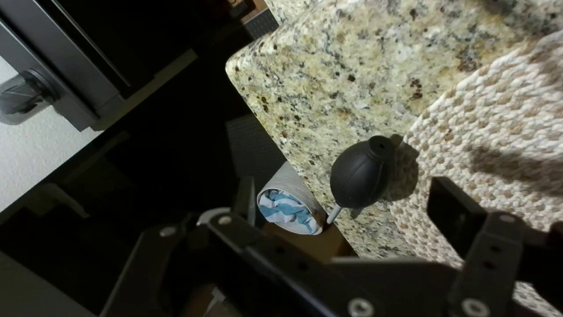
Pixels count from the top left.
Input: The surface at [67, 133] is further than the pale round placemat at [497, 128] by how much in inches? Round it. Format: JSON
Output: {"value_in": 40}
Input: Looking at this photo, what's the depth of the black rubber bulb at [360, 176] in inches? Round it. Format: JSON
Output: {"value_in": 10}
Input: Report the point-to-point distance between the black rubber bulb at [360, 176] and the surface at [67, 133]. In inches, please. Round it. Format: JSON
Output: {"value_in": 52}
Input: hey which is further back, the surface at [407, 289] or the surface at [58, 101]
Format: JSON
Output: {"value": "surface at [58, 101]"}
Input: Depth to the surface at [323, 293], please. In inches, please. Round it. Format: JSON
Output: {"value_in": 3}
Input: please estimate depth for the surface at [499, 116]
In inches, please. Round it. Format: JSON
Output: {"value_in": 9}
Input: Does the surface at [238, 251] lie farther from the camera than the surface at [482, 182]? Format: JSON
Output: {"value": false}
